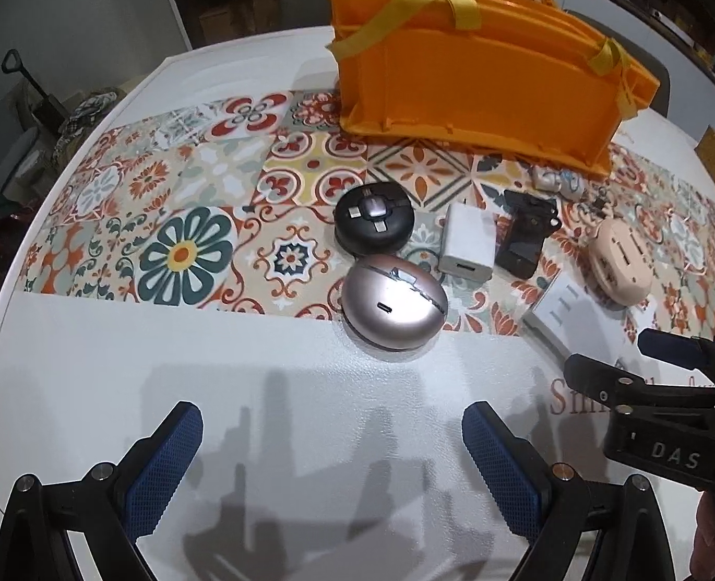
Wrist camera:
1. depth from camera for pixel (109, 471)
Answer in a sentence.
From the lens, pixel (109, 471) is about 5.7 centimetres away.
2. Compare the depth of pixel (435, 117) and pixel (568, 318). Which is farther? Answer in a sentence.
In this photo, of pixel (435, 117) and pixel (568, 318), the more distant one is pixel (435, 117).
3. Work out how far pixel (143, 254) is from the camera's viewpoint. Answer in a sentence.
The range from the camera to pixel (143, 254) is 22.9 centimetres.
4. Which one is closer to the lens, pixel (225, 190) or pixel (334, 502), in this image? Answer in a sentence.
Of pixel (225, 190) and pixel (334, 502), the one in front from the camera's view is pixel (334, 502).
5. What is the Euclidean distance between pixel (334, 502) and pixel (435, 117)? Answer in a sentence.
distance from pixel (334, 502) to pixel (435, 117) is roughly 30.4 centimetres
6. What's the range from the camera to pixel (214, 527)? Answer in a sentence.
The z-distance from the camera to pixel (214, 527) is 14.0 centimetres.
